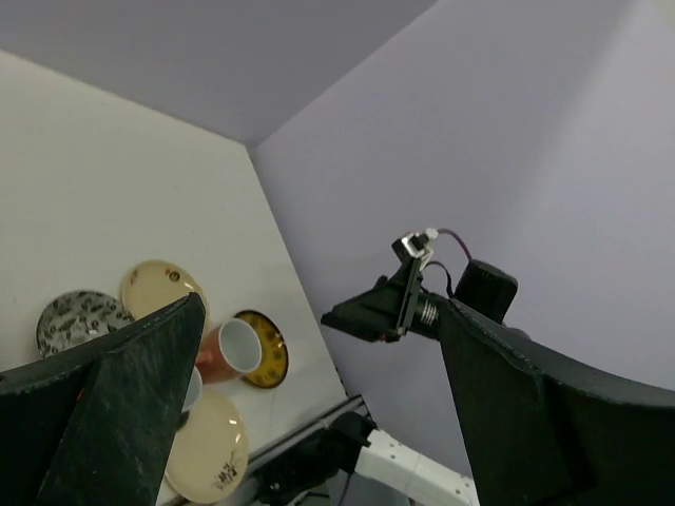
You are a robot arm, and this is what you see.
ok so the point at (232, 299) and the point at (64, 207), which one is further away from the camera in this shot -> The point at (232, 299)
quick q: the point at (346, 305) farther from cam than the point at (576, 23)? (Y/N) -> N
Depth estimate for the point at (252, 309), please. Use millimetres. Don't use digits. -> Eight hundred seventeen millimetres
